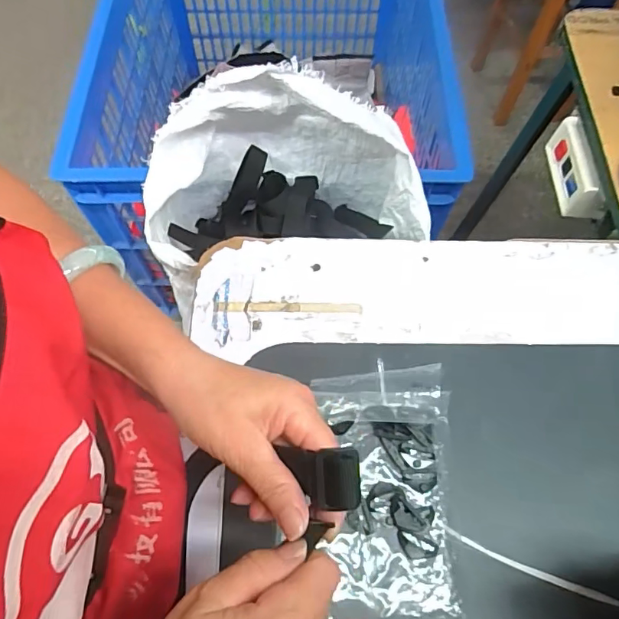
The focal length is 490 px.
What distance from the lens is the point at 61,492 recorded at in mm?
213

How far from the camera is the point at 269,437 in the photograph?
27.7 cm

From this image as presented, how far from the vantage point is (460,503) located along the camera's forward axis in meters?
0.381

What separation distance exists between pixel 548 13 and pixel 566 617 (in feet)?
4.325

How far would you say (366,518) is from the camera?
37.1 cm

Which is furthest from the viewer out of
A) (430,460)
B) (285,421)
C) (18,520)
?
(430,460)

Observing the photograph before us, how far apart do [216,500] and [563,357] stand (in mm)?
314

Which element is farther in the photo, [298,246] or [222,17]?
[222,17]

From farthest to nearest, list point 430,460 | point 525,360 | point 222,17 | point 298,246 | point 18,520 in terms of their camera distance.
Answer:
point 222,17 → point 298,246 → point 525,360 → point 430,460 → point 18,520

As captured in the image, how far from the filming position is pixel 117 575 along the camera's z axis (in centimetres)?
30.2

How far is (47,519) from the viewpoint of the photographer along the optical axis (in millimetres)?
207

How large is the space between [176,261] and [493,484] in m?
0.365

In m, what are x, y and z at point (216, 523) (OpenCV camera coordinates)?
(-0.069, 0.160, 0.368)

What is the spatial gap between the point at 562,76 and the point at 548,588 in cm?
60.9

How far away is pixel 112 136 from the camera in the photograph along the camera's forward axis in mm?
889

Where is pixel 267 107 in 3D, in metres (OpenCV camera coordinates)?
(-0.052, -0.249, 0.611)

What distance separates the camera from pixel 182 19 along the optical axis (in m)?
1.236

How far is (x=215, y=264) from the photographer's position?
1.526ft

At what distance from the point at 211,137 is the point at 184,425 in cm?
48.0

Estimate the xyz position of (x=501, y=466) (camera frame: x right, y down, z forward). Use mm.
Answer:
(154, 126, 399)

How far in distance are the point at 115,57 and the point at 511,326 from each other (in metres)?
0.845

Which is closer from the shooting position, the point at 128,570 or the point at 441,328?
the point at 128,570

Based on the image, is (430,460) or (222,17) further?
(222,17)
